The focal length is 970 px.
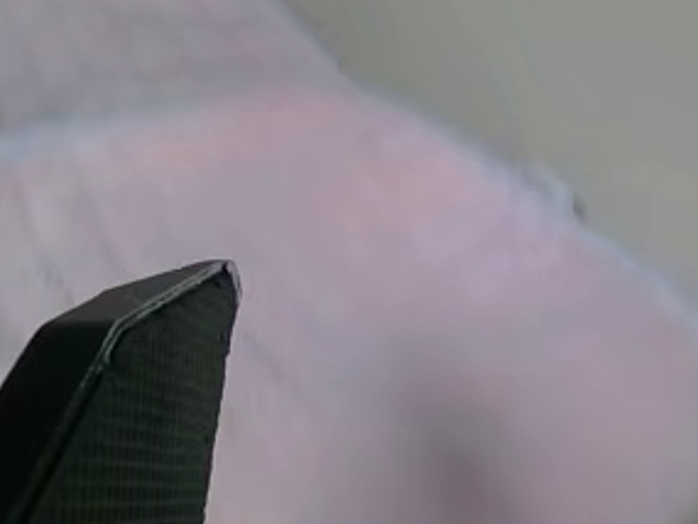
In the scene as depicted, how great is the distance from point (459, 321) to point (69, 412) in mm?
159

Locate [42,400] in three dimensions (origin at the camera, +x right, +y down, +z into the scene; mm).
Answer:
(-21, 10, 71)

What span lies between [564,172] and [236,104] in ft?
0.298

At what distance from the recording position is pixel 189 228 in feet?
0.774

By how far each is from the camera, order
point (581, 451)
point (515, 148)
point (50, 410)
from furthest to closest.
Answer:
point (515, 148), point (581, 451), point (50, 410)

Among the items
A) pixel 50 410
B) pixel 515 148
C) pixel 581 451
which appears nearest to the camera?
pixel 50 410

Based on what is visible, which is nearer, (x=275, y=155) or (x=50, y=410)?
(x=50, y=410)

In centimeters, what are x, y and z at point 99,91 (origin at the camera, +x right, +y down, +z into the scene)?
(-6.9, -4.8, 27.9)

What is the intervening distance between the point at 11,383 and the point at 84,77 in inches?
8.85

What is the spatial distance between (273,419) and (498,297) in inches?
2.36

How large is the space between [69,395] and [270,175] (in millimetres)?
180

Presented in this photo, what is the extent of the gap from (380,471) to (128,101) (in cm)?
13.5

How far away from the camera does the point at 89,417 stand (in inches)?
2.78

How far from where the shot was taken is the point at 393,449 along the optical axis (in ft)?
0.658

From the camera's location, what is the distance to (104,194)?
24.0cm

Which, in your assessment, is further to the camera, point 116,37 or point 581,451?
point 116,37

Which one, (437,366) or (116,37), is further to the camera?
(116,37)

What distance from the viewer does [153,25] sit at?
0.301m

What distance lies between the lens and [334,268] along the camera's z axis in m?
0.231

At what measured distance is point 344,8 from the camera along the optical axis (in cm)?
31.2

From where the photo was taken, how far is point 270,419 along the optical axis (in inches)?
8.07

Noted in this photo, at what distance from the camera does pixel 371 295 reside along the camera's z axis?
22.6 centimetres

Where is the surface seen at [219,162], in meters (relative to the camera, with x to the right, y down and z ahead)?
(-0.032, -0.025, 0.250)
